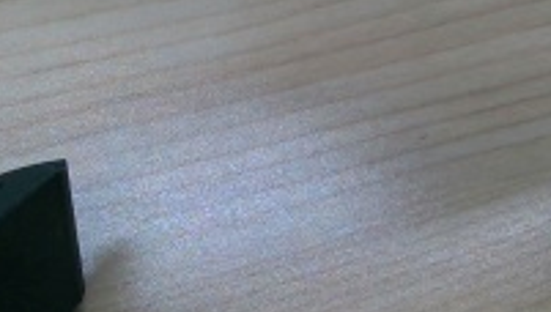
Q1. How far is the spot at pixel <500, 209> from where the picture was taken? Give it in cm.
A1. 12.0 cm or so.

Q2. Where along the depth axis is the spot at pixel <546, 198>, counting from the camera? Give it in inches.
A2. 4.8 in, roughly.

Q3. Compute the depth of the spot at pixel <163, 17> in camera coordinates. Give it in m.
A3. Close to 0.146 m.

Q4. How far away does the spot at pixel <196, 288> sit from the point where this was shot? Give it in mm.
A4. The spot at pixel <196, 288> sits about 116 mm away.

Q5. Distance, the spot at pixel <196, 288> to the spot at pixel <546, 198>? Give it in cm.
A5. 7.4 cm or so.

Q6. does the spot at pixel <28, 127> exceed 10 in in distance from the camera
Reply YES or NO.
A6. NO

